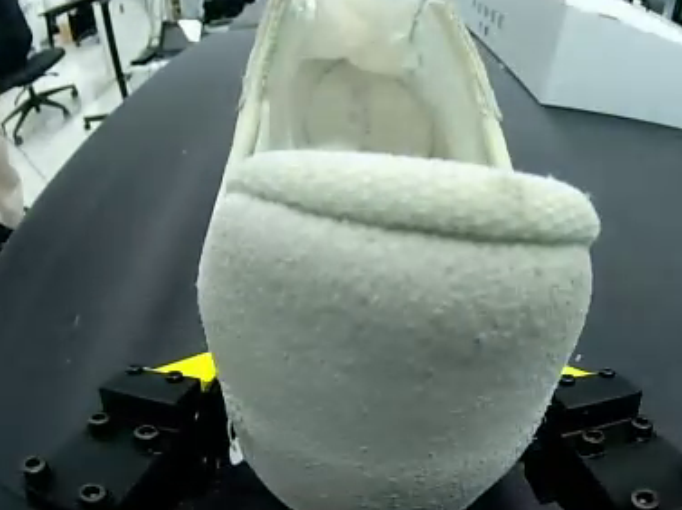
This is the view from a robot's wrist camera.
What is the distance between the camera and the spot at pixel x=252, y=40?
40.4 cm

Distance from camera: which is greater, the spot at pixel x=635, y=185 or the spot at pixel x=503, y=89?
the spot at pixel x=503, y=89

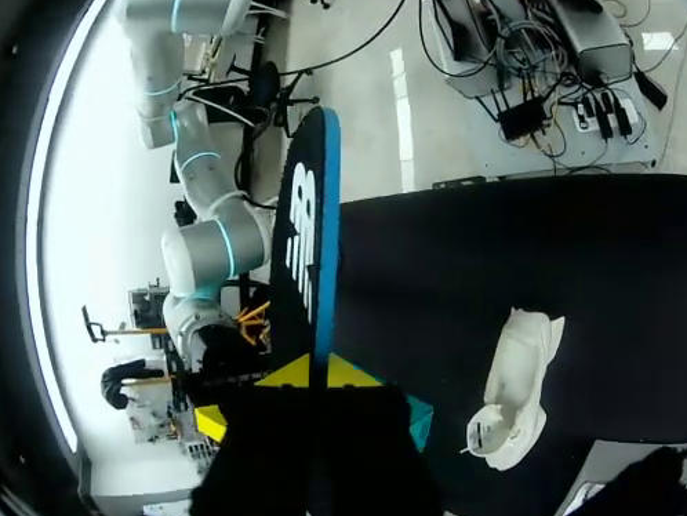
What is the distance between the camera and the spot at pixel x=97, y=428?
196.8 cm

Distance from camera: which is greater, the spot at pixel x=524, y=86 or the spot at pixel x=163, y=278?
the spot at pixel x=163, y=278

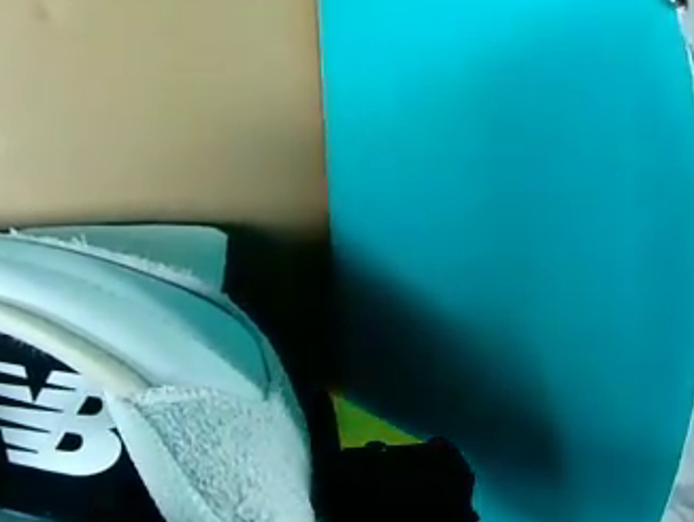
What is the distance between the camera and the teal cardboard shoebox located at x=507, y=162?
9.2 cm

